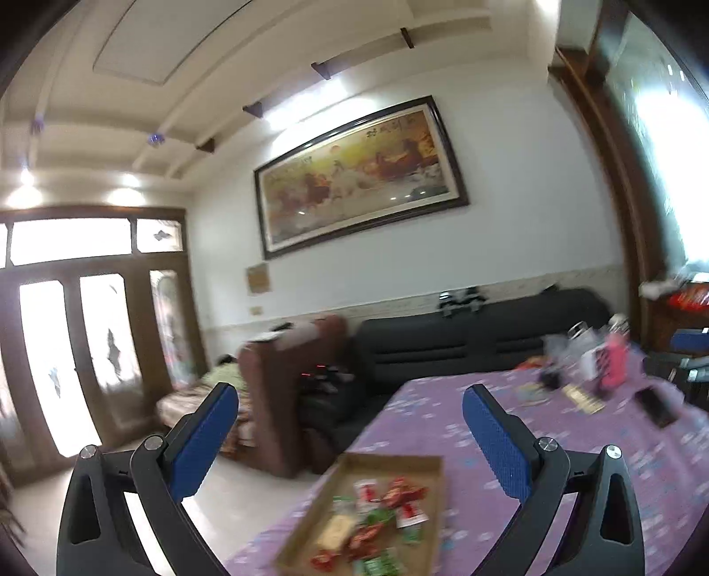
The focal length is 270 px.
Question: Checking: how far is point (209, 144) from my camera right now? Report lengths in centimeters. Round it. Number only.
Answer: 224

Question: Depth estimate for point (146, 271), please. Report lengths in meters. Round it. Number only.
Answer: 2.48

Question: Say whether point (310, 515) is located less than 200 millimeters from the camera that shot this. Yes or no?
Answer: no

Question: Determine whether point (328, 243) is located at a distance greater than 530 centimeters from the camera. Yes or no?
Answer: no

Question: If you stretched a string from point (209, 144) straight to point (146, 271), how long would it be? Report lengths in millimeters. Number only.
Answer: 1592

